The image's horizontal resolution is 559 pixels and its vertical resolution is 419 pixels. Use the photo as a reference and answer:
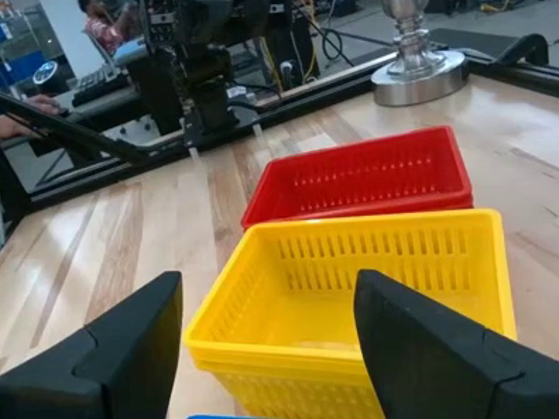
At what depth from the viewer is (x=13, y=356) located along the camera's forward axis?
39.2cm

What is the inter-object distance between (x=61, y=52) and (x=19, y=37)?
14.11 inches

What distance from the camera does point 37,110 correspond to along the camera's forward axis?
660 mm

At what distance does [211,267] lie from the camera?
42.8 centimetres

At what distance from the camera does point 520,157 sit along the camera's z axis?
0.45m

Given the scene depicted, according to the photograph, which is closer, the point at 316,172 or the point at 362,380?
the point at 362,380

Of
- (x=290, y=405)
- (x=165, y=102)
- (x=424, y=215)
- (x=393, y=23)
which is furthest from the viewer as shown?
(x=165, y=102)

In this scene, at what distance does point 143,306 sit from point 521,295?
281mm

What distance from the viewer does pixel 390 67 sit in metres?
0.71

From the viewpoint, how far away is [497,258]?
235 mm

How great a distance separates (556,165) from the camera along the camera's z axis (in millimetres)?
416

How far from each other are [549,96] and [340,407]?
0.47 m

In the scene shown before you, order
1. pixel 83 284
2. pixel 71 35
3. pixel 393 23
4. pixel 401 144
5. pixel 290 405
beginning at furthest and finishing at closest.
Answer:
1. pixel 71 35
2. pixel 393 23
3. pixel 83 284
4. pixel 401 144
5. pixel 290 405

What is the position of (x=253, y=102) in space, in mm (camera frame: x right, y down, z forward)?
(-47, -185, 794)

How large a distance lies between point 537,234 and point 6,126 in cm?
83.9

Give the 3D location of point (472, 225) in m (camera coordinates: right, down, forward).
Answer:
(0.108, 0.009, 0.276)

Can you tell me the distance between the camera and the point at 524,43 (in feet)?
2.13

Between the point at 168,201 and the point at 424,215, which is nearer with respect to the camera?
the point at 424,215

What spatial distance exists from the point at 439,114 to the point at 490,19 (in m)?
4.42

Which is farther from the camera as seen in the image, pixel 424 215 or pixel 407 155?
pixel 407 155

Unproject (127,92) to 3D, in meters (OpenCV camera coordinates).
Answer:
(-0.383, -0.296, 1.118)

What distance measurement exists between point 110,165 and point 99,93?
0.50 m

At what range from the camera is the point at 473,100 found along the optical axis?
1.959 ft
